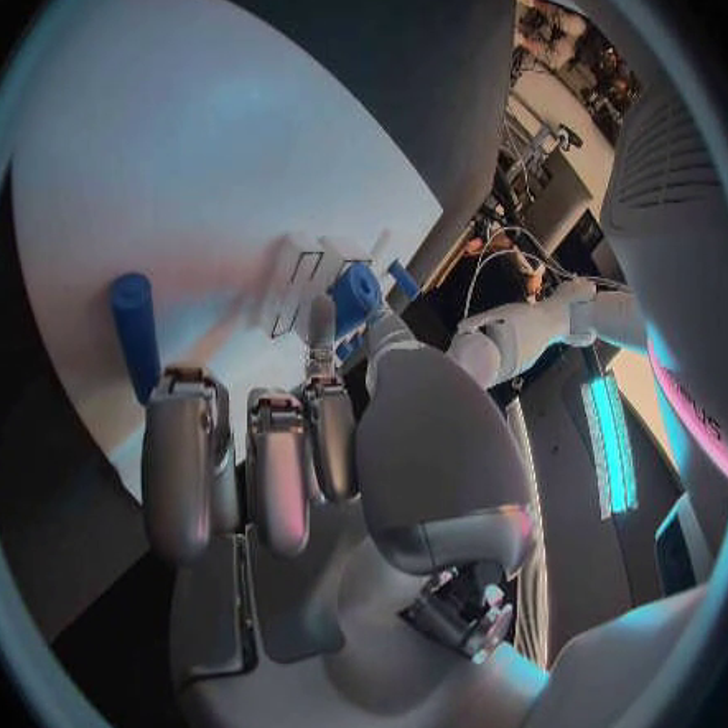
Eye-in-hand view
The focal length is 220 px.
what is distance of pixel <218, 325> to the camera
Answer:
Approx. 0.105 m
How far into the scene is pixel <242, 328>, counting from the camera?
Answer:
Approx. 0.125 m
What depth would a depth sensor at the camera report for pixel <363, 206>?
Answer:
Approx. 0.141 m
